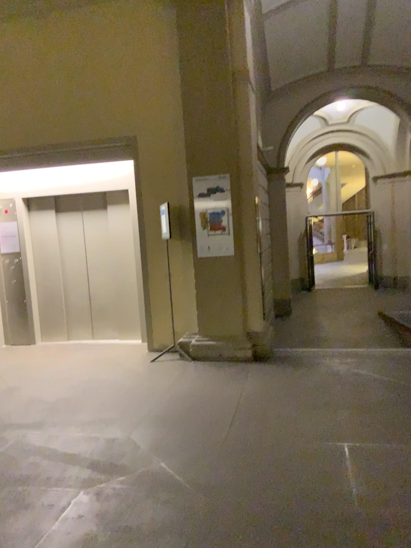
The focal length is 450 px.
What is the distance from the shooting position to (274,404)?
3.65m

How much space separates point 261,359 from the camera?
490 centimetres

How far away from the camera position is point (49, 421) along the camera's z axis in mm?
3582

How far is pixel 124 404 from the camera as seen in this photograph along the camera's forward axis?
3.85 metres

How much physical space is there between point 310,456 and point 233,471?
50cm

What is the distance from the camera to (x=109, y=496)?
8.24ft

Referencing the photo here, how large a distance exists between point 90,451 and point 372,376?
2536 mm

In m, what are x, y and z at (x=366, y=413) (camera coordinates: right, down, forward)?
(1.20, 1.08, 3.37)

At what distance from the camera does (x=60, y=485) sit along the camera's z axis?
2656 millimetres

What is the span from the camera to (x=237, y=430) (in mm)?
3223

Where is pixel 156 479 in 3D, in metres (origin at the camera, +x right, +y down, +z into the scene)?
(-0.28, 1.24, 2.65)

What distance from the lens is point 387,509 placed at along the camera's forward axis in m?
2.26

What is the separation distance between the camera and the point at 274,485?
251 cm

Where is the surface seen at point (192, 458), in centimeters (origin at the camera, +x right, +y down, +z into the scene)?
(-8, 120, 287)
